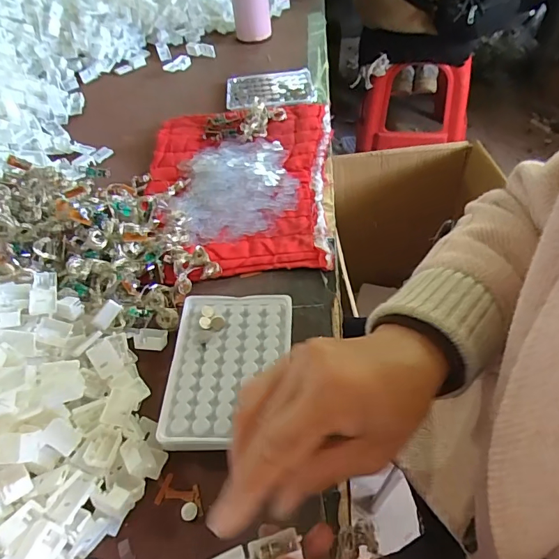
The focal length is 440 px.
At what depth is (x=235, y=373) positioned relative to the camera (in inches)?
13.69

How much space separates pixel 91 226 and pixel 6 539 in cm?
26.1

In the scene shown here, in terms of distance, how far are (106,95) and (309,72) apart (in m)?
0.34

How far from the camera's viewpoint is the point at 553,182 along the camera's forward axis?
0.31 meters

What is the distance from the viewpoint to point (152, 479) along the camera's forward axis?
0.32 m

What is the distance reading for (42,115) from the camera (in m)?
0.66

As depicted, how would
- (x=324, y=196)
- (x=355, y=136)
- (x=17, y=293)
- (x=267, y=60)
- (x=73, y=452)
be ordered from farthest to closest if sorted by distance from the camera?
(x=355, y=136) > (x=267, y=60) > (x=324, y=196) > (x=17, y=293) > (x=73, y=452)

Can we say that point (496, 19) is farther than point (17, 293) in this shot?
Yes

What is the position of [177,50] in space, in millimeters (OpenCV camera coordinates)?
(-192, -430, 832)

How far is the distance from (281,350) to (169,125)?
401 millimetres

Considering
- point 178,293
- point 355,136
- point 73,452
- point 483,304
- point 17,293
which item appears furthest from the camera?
point 355,136

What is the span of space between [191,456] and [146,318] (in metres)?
0.12

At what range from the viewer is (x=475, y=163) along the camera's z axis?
3.105ft

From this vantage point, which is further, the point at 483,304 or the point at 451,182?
the point at 451,182

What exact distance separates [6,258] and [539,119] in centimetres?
212.7

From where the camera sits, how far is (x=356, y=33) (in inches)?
93.95

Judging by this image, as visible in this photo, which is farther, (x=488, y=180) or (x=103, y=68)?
(x=488, y=180)

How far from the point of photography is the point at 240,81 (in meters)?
0.70

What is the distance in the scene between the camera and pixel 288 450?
0.673 ft

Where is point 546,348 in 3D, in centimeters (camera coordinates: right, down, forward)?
(12.2, 3.2, 20.2)

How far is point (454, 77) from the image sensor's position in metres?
1.33

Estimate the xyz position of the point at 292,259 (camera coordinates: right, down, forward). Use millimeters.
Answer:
(13, -20, 445)

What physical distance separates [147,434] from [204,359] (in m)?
0.07
